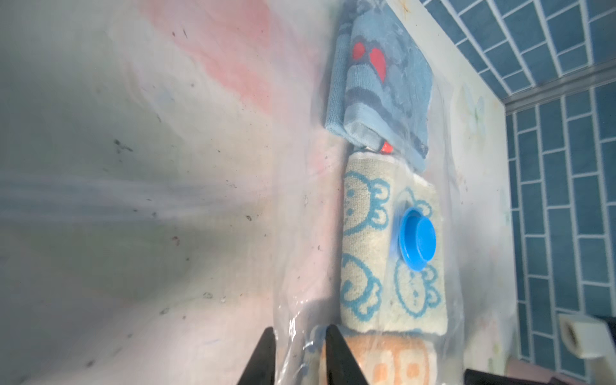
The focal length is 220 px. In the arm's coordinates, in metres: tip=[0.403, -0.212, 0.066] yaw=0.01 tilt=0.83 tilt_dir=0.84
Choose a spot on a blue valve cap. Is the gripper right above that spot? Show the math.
Blue valve cap: pixel (417, 238)
Going straight down, the gripper lands at: (301, 328)
Error right in the image ≈ 0.125 m
Error up in the image ≈ 0.033 m
Image right, in the arm's axes = (cos(yaw), sin(yaw)) = (cos(0.01), sin(0.01)) = (1.000, 0.010)
Image up, in the arm's axes = (-sin(yaw), cos(yaw)) = (-0.010, 1.000)
Move = error right × image right + error up × image up = 0.125 × (1.000, 0.010) + 0.033 × (-0.010, 1.000) = (0.125, 0.034) m
Goal = tip + move = (0.403, -0.212) + (0.125, 0.034) = (0.528, -0.178) m
Length of the move = √(0.125² + 0.034²) = 0.130 m
Lined up (within 0.02 m)? 0.130 ≥ 0.02, so no
